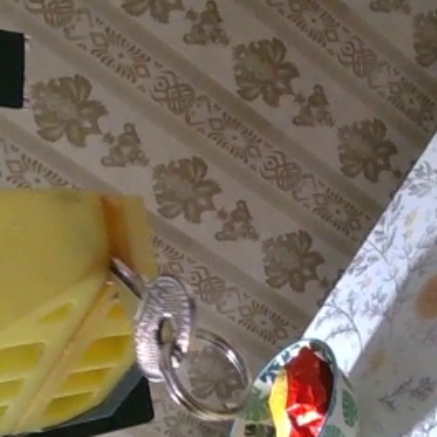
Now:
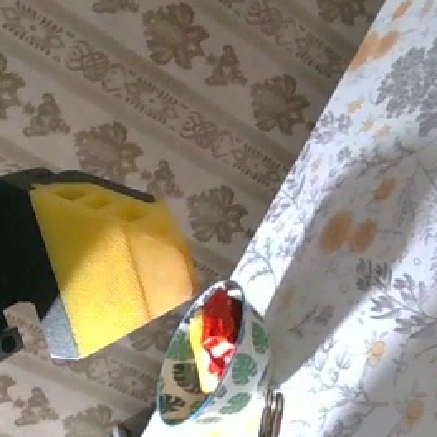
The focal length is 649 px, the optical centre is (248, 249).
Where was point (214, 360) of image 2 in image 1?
[297, 428]
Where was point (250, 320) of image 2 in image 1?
[341, 388]
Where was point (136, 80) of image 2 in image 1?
[221, 115]
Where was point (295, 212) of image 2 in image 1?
[385, 268]
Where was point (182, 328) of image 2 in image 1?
[257, 385]
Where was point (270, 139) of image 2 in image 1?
[354, 185]
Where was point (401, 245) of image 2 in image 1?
out of view
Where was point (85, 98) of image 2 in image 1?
[167, 130]
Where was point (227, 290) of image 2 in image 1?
[313, 351]
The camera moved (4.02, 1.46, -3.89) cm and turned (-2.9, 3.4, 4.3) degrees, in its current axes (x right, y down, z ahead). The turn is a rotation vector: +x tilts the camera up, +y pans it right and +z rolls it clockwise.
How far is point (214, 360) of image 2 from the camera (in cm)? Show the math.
Match in image 1: (297, 428)
Lens distortion: small
Corrected for the turn = (297, 428) rotated by (2.9, -3.4, -4.3) degrees = (270, 390)
Parallax in x = 270 - 214 = 56 px
Pixels from centre = 270 - 248 = 22 px
Depth = (focal length * move right - pixels from centre * move ahead) / parallax = (649 * 4.02 - 22 * (-3.89)) / 56 = (2608.98 - (-85.58)) / 56 = 2694.56 / 56 = 48.1 cm
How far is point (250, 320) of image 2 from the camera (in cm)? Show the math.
Match in image 1: (341, 388)
Lens distortion: small
Corrected for the turn = (341, 388) rotated by (2.9, -3.4, -4.3) degrees = (310, 347)
Parallax in x = 310 - 250 = 60 px
Pixels from centre = 310 - 248 = 62 px
Depth = (focal length * move right - pixels from centre * move ahead) / parallax = (649 * 4.02 - 62 * (-3.89)) / 60 = (2608.98 - (-241.18)) / 60 = 2850.16 / 60 = 47.5 cm
